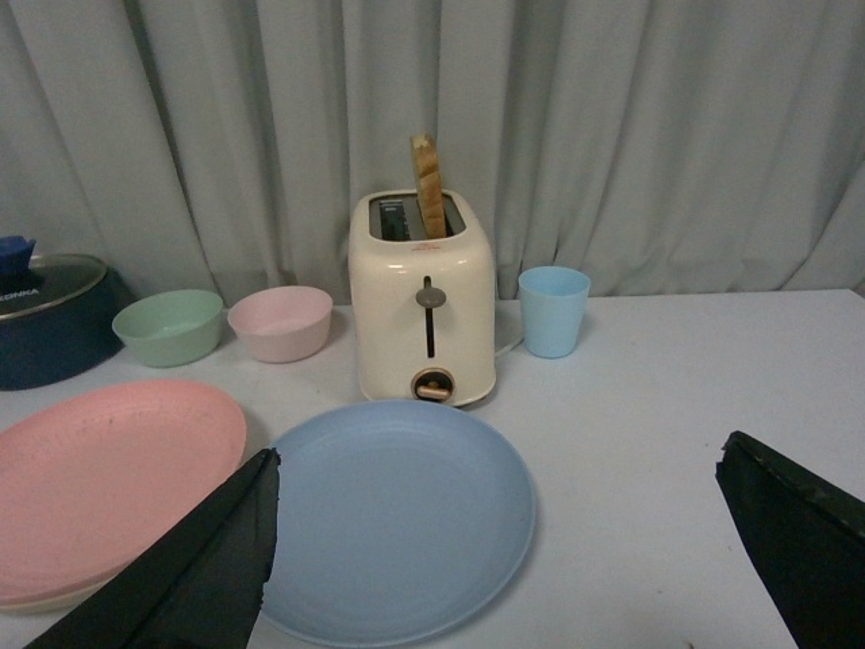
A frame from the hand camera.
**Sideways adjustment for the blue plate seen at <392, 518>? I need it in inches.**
Close to 1.5 inches left.

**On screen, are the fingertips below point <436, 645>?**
No.

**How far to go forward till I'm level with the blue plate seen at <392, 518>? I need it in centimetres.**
About 20.5 centimetres, forward only.

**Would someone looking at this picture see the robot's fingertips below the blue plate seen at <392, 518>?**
No.

